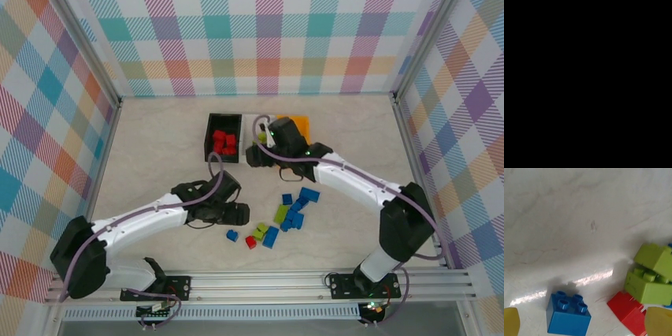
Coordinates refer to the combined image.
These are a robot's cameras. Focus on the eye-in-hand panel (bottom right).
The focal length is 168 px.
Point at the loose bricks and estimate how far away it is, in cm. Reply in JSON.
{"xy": [568, 314], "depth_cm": 12.8}
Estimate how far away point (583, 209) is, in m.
0.146
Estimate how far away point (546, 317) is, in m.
0.147
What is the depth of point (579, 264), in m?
0.155
